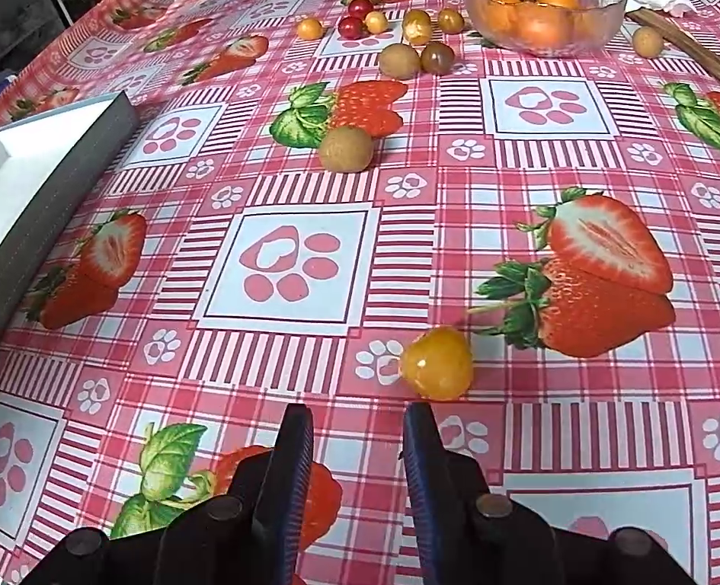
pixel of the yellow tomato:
column 437, row 364
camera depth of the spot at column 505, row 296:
0.174 m
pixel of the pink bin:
pink bin not visible
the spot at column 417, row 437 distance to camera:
0.097 m
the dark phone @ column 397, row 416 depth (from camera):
can't see any dark phone
